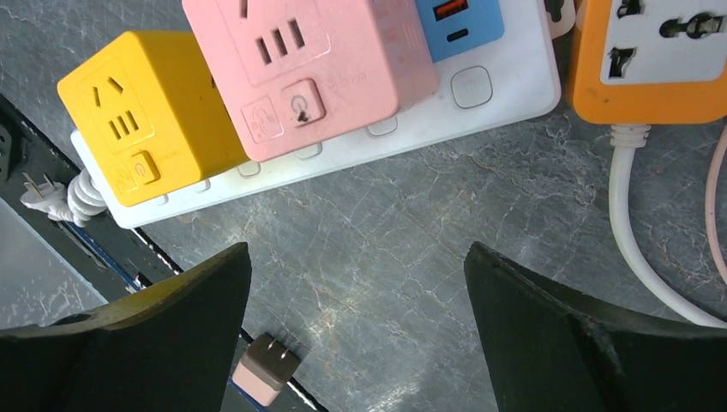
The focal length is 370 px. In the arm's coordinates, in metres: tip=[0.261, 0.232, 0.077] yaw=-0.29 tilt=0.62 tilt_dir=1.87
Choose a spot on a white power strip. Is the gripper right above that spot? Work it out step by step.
White power strip: at (501, 83)
Where the gripper would land: (405, 192)
Offset right in the image ≈ 0.045 m
Offset up in the image ≈ 0.062 m
Image right, in the arm's axes = (cos(yaw), sin(yaw)) = (cos(-0.29), sin(-0.29)) = (0.958, -0.286)
Image up, in the arm's axes = (-sin(yaw), cos(yaw)) = (0.286, 0.958)
Move = offset right × image right + offset up × image up = 0.045 × (0.958, -0.286) + 0.062 × (0.286, 0.958) = (0.061, 0.047) m
New position = tip + move = (0.261, 0.232) + (0.061, 0.047) = (0.322, 0.279) m
Length of the move = √(0.061² + 0.047²) = 0.077 m
Lined up (within 0.02 m)? 0.077 ≥ 0.02, so no
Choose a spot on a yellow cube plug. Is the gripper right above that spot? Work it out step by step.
Yellow cube plug: at (140, 94)
Where the gripper would land: (405, 192)
Offset right in the image ≈ -0.081 m
Offset up in the image ≈ 0.059 m
Image right, in the arm's axes = (cos(yaw), sin(yaw)) = (cos(-0.29), sin(-0.29)) = (0.958, -0.286)
Image up, in the arm's axes = (-sin(yaw), cos(yaw)) = (0.286, 0.958)
Move = offset right × image right + offset up × image up = -0.081 × (0.958, -0.286) + 0.059 × (0.286, 0.958) = (-0.061, 0.080) m
New position = tip + move = (0.261, 0.232) + (-0.061, 0.080) = (0.200, 0.312) m
Length of the move = √((-0.061)² + 0.080²) = 0.101 m
Lined up (within 0.02 m)? 0.101 ≥ 0.02, so no
